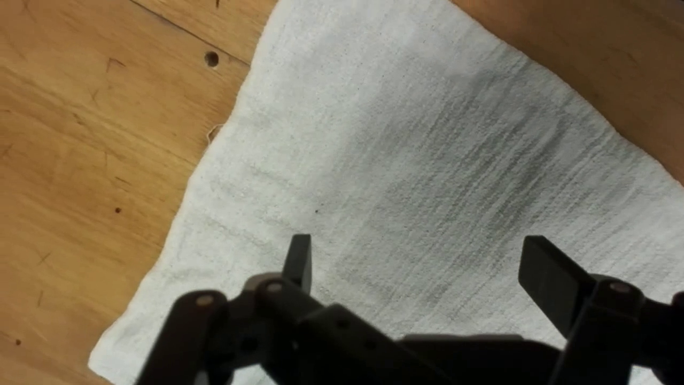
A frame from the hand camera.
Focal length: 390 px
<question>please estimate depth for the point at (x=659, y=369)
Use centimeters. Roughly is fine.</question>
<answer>Approx. 11cm</answer>
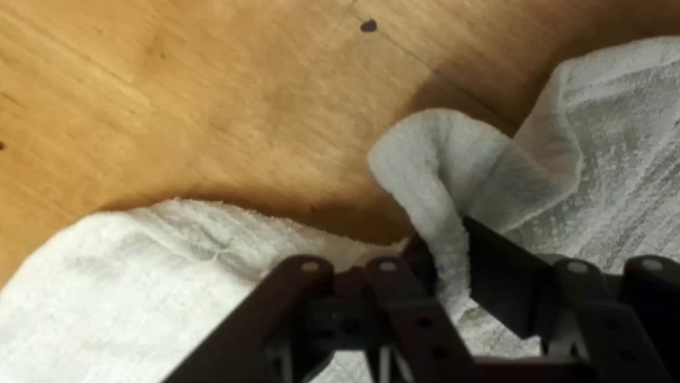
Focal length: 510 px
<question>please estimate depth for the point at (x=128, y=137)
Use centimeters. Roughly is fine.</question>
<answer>Approx. 23cm</answer>
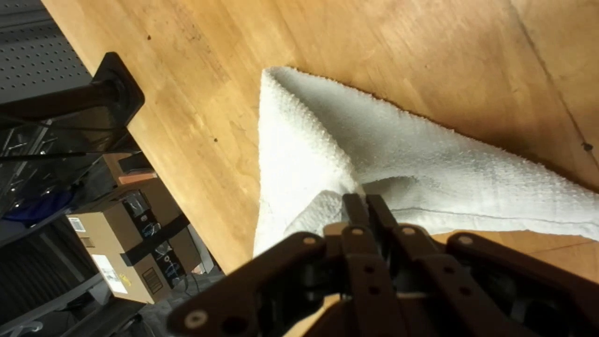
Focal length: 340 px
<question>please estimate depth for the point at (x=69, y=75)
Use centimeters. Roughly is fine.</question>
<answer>Approx. 107cm</answer>
